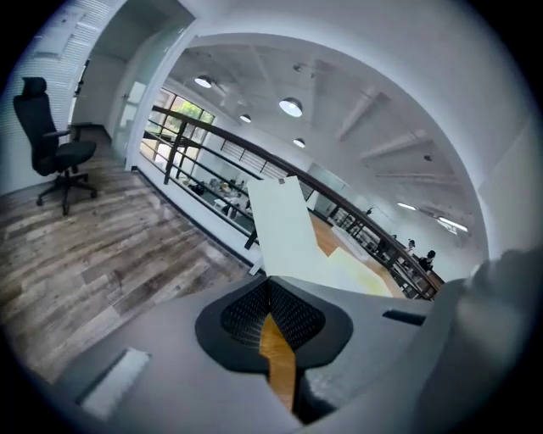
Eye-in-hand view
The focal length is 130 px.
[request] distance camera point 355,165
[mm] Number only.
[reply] 5299
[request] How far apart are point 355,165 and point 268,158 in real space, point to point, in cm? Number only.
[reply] 629.8
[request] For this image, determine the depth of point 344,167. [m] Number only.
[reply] 5.472
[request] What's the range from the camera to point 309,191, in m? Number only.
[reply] 6.383
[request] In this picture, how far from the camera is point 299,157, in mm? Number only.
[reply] 5854
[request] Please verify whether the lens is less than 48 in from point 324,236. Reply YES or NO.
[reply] YES.
